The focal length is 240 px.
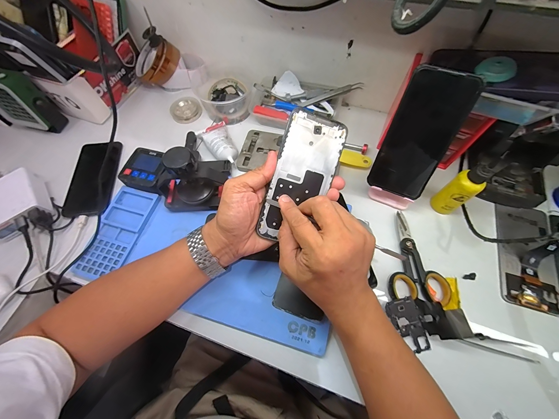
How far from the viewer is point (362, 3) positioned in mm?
353

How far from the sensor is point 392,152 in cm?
34.2

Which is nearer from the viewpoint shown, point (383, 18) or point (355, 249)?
point (355, 249)

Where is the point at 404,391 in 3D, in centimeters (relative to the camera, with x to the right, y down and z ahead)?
(11.9, 17.3, 22.8)

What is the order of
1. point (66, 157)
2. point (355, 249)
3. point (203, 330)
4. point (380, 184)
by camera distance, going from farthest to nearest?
point (66, 157) > point (380, 184) > point (203, 330) > point (355, 249)

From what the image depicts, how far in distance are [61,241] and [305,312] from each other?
40.2 centimetres

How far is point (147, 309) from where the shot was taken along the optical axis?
282 mm

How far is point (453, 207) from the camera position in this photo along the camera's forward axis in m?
0.362

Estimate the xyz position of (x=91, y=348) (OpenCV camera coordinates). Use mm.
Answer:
(-217, 160, 277)

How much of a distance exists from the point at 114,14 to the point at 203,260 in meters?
0.503

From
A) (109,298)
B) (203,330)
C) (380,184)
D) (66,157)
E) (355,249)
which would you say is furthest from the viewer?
(66,157)

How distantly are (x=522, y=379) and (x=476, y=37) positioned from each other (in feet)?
1.471

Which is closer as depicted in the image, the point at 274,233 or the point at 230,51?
the point at 274,233

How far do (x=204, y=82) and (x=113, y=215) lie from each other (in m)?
0.343

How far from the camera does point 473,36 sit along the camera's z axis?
0.333 m

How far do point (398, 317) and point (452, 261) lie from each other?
0.409 feet

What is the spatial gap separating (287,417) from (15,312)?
1.450 ft

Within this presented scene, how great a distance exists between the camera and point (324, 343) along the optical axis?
30.7 centimetres

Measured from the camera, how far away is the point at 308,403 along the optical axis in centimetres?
47.6

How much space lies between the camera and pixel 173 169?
30.0cm

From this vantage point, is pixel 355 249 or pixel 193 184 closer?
pixel 355 249

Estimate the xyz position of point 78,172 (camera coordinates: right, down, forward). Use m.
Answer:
(-0.367, -0.067, 0.439)

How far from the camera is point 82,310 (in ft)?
0.880
